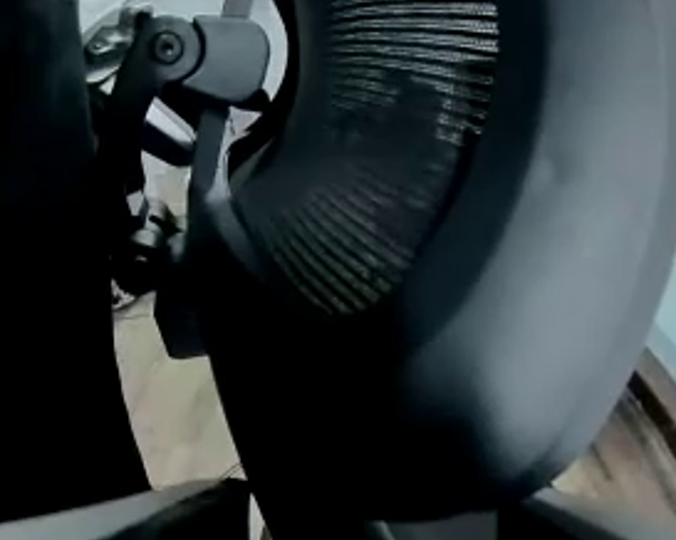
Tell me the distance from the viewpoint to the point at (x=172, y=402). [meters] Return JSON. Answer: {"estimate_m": 1.339}
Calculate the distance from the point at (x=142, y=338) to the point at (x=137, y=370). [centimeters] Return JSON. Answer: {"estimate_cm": 21.5}
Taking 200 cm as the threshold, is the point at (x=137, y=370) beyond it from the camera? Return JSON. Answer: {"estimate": false}
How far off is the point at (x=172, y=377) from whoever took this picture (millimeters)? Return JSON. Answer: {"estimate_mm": 1452}
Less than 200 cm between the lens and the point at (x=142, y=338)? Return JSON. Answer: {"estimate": true}
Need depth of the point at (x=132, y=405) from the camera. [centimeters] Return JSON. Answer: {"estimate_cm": 130.8}
